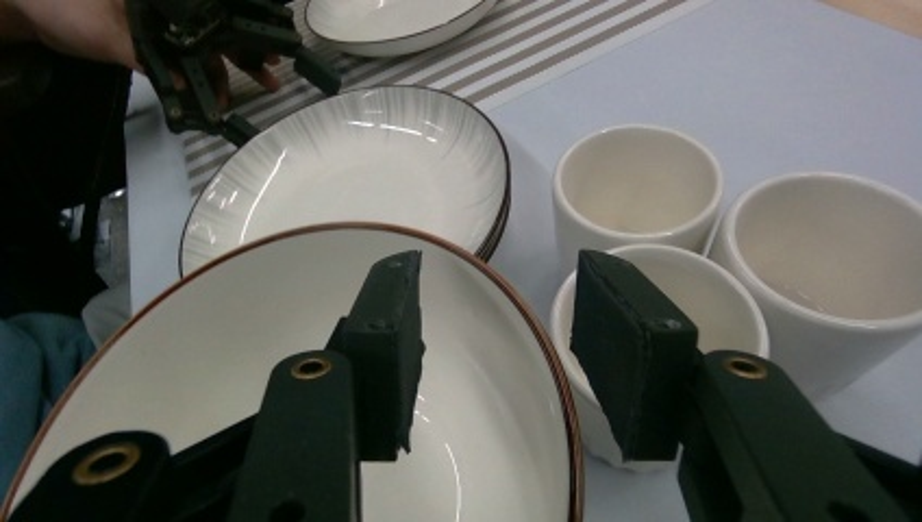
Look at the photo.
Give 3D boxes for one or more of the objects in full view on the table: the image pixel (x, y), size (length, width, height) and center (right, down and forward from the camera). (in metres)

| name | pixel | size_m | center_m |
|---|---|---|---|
| white ceramic cup | [618, 185] | [0.062, 0.059, 0.069] | [0.072, -0.012, 0.206] |

